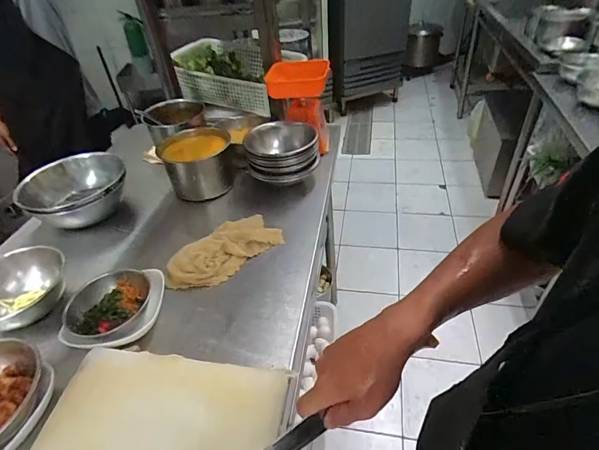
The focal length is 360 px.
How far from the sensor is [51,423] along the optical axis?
0.463 metres

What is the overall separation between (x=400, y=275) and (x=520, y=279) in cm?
151.2

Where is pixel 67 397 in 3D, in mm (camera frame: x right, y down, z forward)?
(-307, 227, 481)

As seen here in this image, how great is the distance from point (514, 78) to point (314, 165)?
6.924 feet

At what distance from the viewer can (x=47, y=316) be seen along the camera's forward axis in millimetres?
627

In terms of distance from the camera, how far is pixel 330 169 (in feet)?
2.976

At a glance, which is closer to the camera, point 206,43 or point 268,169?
point 268,169

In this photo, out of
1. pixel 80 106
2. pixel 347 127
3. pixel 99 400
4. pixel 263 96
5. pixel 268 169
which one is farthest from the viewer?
pixel 347 127

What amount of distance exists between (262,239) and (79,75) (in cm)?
102.1

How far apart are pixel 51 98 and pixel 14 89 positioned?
120mm

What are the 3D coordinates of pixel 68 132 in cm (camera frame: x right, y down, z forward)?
(-90.0, -36.0, 142.1)

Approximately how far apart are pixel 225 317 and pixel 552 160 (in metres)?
1.268

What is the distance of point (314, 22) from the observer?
1.733 metres

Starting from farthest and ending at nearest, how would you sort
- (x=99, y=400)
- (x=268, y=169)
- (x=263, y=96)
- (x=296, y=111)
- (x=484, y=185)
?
(x=484, y=185)
(x=263, y=96)
(x=296, y=111)
(x=268, y=169)
(x=99, y=400)

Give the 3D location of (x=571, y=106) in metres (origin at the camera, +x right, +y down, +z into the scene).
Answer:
(0.999, -0.436, 1.339)

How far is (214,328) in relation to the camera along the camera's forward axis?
602mm

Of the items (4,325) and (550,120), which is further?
(550,120)

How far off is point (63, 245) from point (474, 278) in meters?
0.803

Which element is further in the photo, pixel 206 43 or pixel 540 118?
pixel 540 118

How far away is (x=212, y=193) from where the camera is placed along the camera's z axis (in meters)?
0.885

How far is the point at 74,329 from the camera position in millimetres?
573

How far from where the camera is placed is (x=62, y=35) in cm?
120.1

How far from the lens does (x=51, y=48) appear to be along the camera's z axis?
119.0 centimetres
